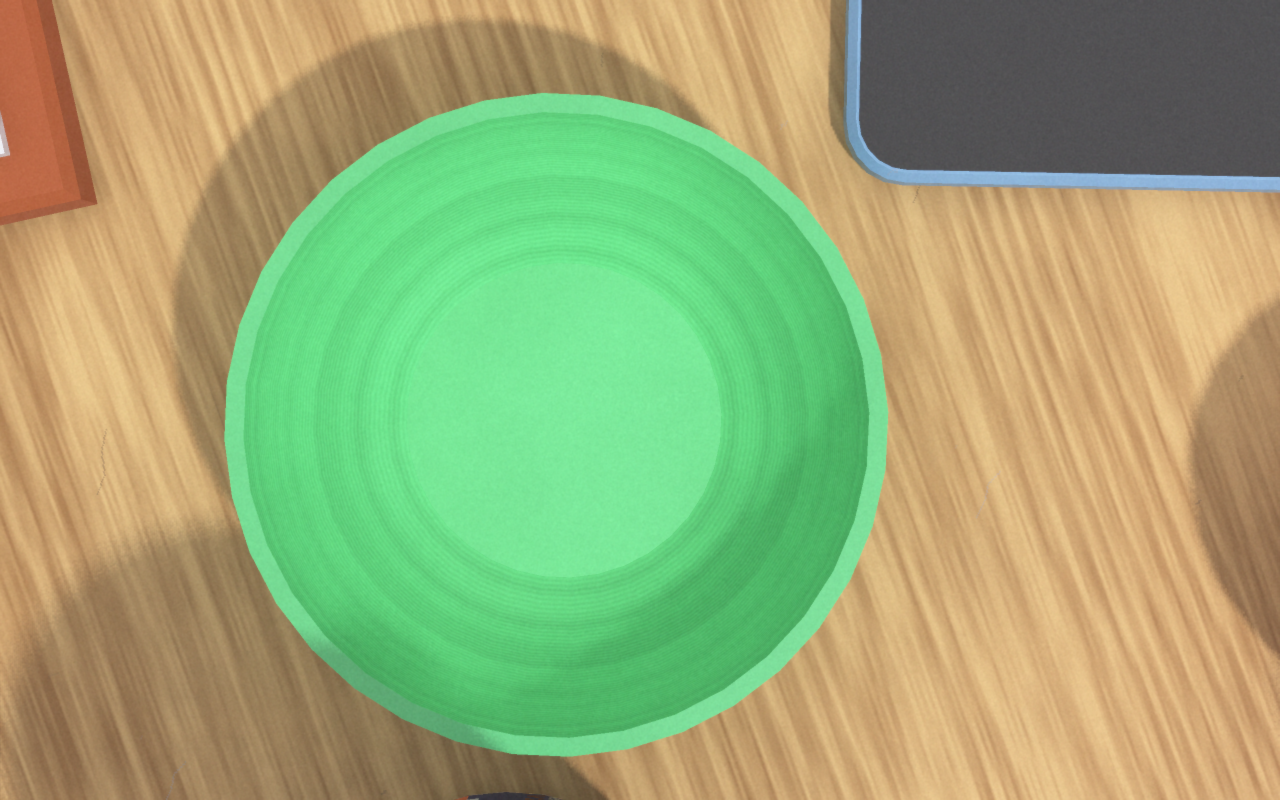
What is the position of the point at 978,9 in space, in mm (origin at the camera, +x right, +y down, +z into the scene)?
(58, -67, 331)

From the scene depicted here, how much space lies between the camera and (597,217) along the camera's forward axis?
0.329 metres

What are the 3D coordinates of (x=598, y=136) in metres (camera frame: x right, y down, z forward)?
(-0.007, -0.043, 0.312)

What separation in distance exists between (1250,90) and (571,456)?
0.435 ft

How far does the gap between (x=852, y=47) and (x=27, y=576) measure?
0.172 metres

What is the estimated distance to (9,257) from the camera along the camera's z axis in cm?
34.0

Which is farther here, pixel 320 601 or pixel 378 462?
pixel 378 462

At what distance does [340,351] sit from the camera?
1.070 feet

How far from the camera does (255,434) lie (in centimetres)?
30.9

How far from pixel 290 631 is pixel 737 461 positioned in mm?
84

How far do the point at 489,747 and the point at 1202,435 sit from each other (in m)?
0.137

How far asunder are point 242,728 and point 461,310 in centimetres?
8.4

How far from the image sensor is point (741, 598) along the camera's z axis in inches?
12.69

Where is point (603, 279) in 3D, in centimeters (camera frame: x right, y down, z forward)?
(-0.6, -2.1, 33.6)

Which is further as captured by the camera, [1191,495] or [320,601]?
[1191,495]

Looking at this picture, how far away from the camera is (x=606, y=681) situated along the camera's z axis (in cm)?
32.1

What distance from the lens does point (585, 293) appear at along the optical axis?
0.336 metres

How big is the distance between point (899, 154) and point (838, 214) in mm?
16

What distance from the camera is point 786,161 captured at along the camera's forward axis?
0.340 m

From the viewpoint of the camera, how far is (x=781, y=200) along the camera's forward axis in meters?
0.305
